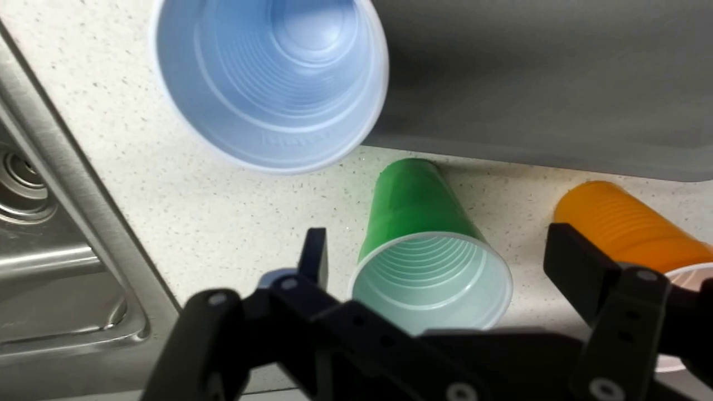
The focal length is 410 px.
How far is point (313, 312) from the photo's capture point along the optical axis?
0.319ft

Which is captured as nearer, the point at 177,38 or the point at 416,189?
the point at 177,38

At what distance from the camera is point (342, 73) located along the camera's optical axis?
0.801 ft

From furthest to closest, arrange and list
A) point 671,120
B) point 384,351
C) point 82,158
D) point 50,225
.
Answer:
point 50,225
point 82,158
point 671,120
point 384,351

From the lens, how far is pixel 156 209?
0.343 meters

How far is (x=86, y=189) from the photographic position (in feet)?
1.085

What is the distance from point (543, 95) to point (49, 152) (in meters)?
0.370

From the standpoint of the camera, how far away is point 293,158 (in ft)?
0.618

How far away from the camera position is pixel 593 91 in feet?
0.922

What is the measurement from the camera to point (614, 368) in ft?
0.242

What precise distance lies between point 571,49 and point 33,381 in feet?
2.118

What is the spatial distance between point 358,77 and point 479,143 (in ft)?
0.402

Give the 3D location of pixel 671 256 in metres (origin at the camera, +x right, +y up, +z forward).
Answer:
(0.175, -0.034, 0.229)

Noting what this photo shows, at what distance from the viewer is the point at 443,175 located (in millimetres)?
323

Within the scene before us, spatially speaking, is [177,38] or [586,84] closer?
[177,38]

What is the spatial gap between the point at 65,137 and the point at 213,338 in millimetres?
296

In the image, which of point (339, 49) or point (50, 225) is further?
point (50, 225)

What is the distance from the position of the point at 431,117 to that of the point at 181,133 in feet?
0.612

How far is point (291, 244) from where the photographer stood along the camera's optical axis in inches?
14.27

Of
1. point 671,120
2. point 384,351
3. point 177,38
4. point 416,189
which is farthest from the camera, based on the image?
point 671,120

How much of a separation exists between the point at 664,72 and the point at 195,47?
0.294 meters

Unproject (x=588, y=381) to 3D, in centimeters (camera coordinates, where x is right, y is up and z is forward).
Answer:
(4.0, -3.3, 7.2)

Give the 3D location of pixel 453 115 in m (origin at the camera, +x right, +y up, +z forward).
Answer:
(0.067, 0.058, 0.291)
